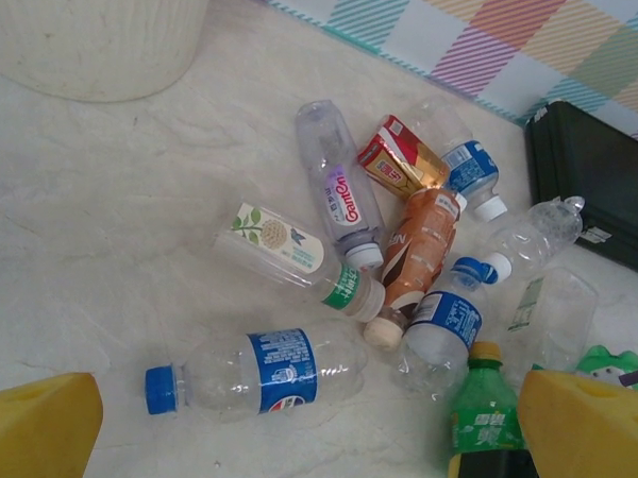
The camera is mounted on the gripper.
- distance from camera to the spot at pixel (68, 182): 34 cm.
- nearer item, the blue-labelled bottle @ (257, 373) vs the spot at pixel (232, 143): The blue-labelled bottle @ (257, 373).
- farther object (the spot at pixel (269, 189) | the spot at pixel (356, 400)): The spot at pixel (269, 189).
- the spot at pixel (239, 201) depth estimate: 32 cm.
